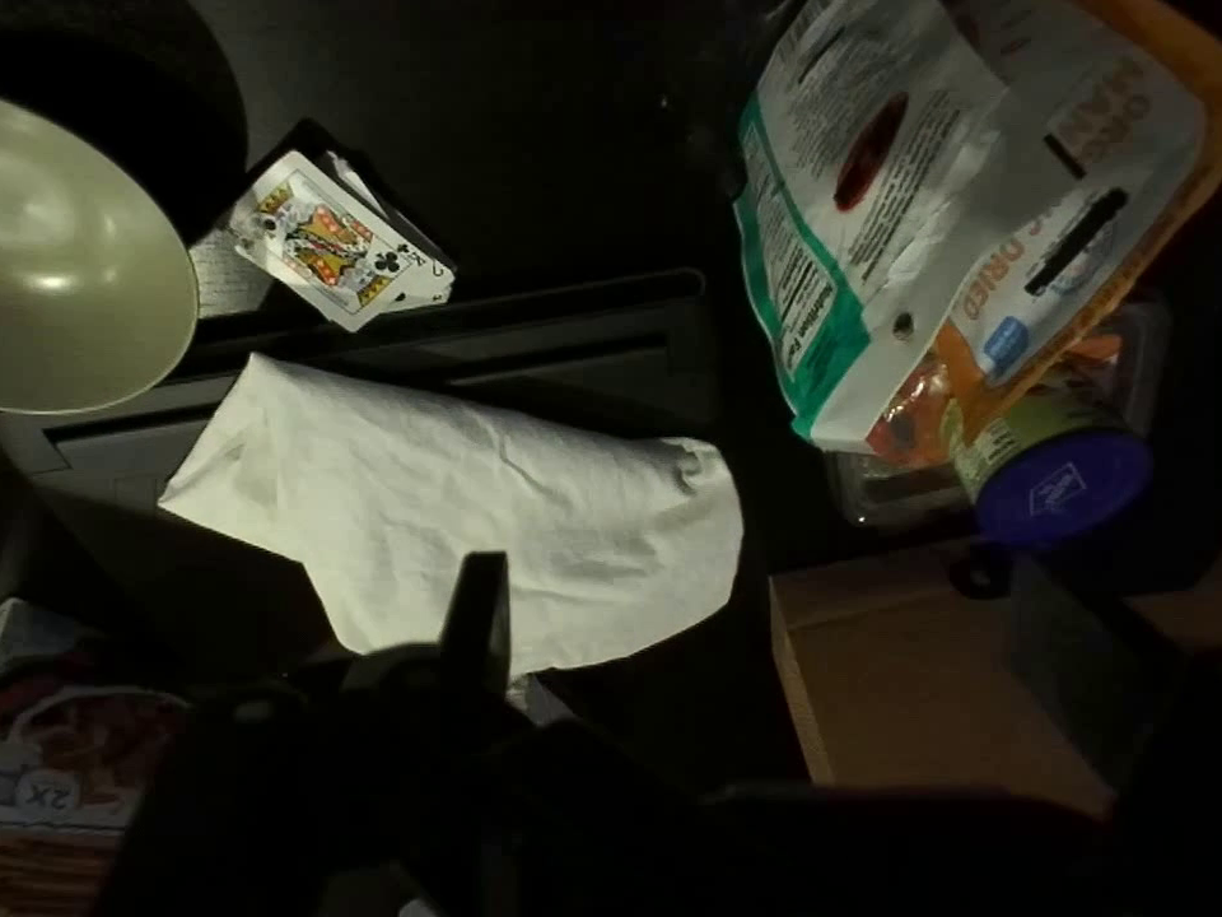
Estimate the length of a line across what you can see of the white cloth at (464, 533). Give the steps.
True size ≈ 33.5 cm
Endpoints: (174, 476), (731, 586)
Size in the image = √((731 - 174)² + (586 - 476)²) = 568 px
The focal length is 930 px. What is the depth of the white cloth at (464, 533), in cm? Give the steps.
Distance from the camera = focal length · true size / size in the image = 930 · 33.5 / 568 = 54.9 cm
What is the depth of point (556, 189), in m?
0.46
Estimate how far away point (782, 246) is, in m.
0.37
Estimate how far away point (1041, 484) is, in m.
0.47
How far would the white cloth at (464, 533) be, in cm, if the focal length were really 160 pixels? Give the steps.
Distance from the camera = focal length · true size / size in the image = 160 · 33.5 / 568 = 9.4 cm
